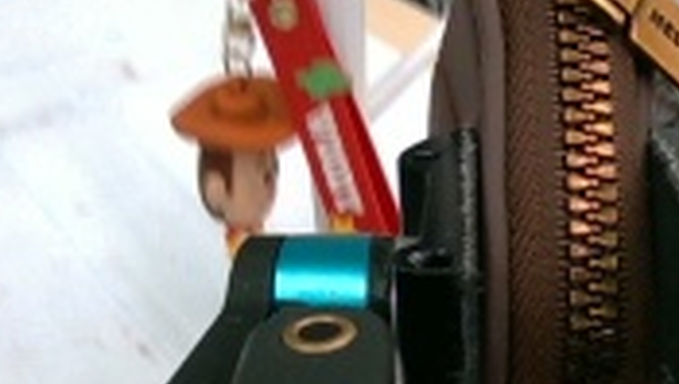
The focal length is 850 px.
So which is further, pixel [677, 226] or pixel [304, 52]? pixel [304, 52]
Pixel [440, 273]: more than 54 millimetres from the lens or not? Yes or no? yes
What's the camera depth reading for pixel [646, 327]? roughly 99 millimetres
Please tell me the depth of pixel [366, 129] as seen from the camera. roughly 257 millimetres
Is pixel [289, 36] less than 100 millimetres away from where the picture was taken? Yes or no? no
